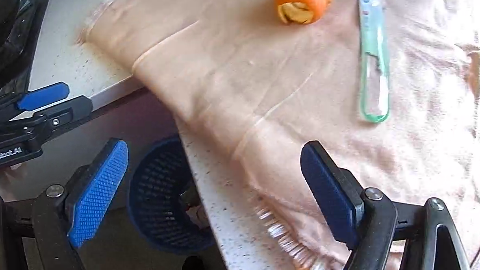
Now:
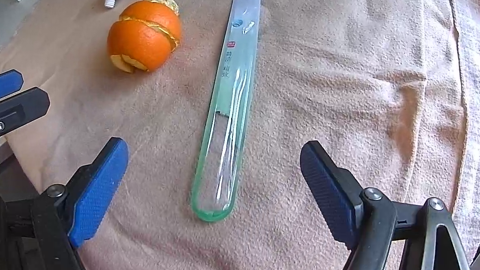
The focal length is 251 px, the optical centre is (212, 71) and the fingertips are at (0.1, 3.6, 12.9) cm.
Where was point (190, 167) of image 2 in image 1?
[354, 89]
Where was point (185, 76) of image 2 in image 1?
[336, 29]
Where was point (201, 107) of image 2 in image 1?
[355, 49]
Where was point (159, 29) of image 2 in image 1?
out of view
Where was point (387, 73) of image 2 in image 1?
[461, 44]
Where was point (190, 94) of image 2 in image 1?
[344, 41]
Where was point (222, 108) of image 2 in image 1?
[371, 50]
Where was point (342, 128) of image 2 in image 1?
[440, 71]
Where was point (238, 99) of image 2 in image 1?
[380, 46]
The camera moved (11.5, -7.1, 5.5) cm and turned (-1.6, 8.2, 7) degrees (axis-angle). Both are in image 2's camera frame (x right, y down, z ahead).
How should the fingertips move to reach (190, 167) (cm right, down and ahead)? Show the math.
Match in image 1: (354, 89)
Lens distortion: too large to triangulate
Depth ≈ 16.5 cm
Right of the camera ≈ -1.5 cm
Down from the camera ≈ 6.7 cm
From the fingertips = (right, down, depth) - fingertips = (-1.5, 6.7, 16.5) - (0.1, 3.6, 12.9) = (-1.6, 3.1, 3.6) cm
Would closing now pinch that exact spot? no
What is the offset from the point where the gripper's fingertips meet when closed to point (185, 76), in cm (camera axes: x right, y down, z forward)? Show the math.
Match in image 1: (336, 29)
Lens distortion: too large to triangulate
Depth ≈ 21.2 cm
Right of the camera = (x - centre x) * depth / focal length = (185 - 212) * 21.2 / 251 = -2.3 cm
Down from the camera = (y - centre y) * depth / focal length = (76 - 71) * 21.2 / 251 = 0.4 cm
From the fingertips = (right, down, depth) - fingertips = (-2.3, 0.4, 21.2) - (0.1, 3.6, 12.9) = (-2.4, -3.2, 8.3) cm
Would closing now pinch that exact spot? no
